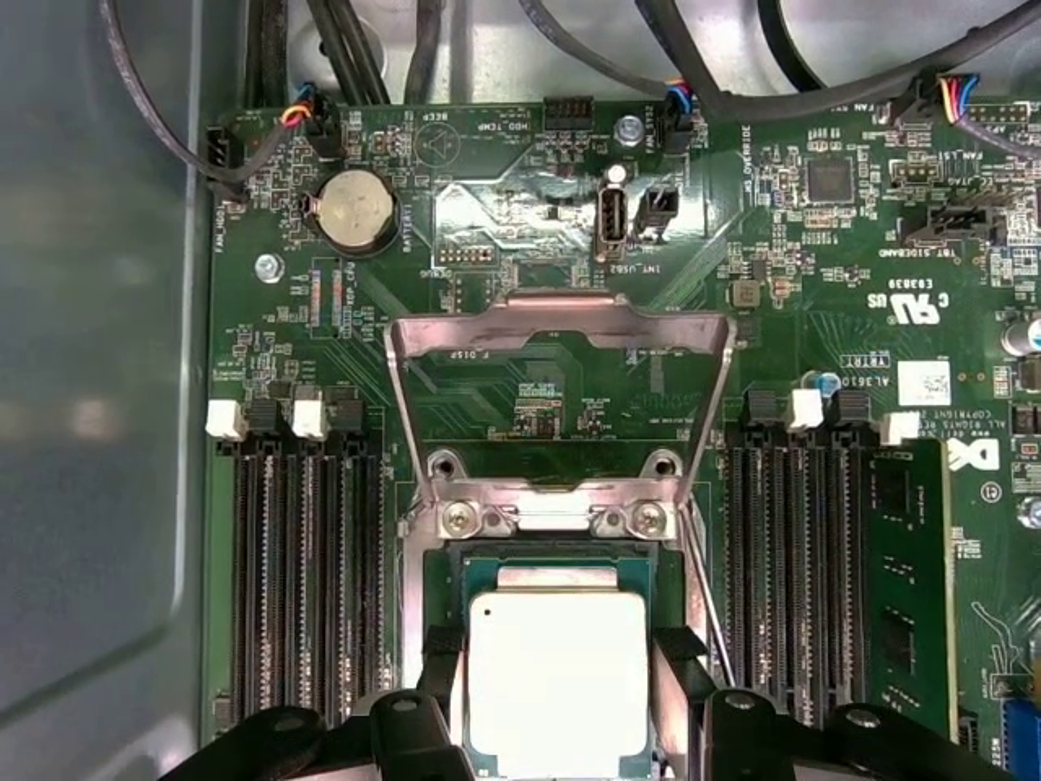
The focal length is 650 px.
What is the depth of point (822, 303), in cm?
16.4
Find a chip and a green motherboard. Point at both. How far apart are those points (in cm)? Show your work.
Chip: pixel (830, 174), depth ≈ 16.6 cm
Green motherboard: pixel (866, 248), depth ≈ 16.5 cm
Difference across the image ≈ 2.1 cm
Depth difference = 16.6 - 16.5 = 0.1 cm
Total distance = sqrt(difference across the image^2 + depth difference^2) = sqrt(2.1^2 + 0.1^2) = 2.1 cm
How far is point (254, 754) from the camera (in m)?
0.092
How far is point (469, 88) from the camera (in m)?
0.185
